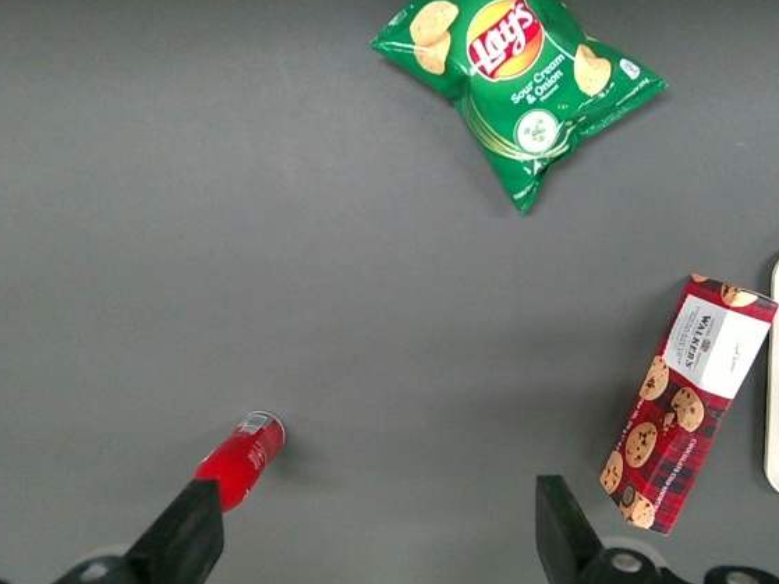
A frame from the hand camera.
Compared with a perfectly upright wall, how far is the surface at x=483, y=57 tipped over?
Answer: 83 degrees
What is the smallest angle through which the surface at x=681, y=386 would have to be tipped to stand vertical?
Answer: 6 degrees
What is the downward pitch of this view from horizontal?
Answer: 79 degrees
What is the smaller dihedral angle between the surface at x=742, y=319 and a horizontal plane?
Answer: 5 degrees
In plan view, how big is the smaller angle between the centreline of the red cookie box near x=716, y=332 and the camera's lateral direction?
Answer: 72 degrees
